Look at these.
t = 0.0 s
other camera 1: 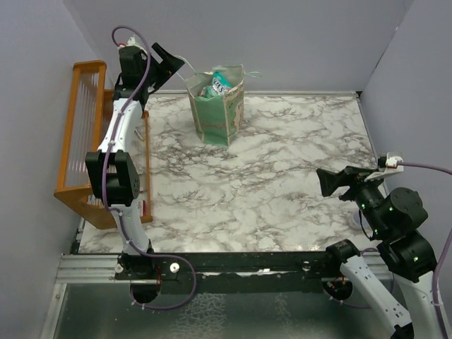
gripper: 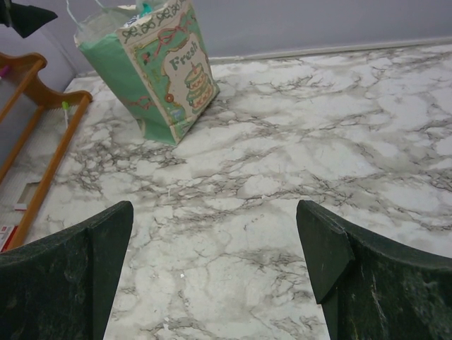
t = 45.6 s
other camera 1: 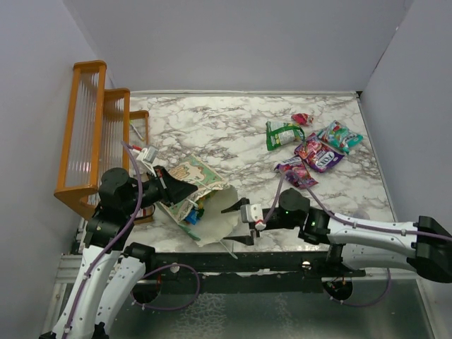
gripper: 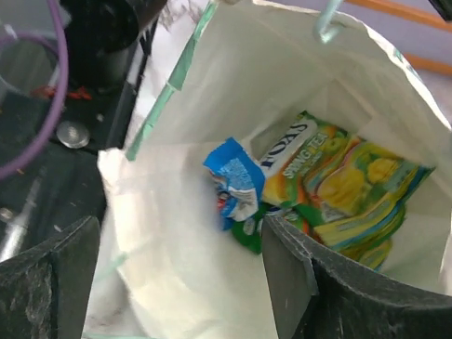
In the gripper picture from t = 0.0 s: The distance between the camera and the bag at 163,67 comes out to 20.5 inches.
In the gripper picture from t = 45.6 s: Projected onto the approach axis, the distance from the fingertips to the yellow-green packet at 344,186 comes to 5.3 inches.
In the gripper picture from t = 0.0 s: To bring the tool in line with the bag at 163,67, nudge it left.
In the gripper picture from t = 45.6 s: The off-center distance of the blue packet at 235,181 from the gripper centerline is 1.4 inches to the right.
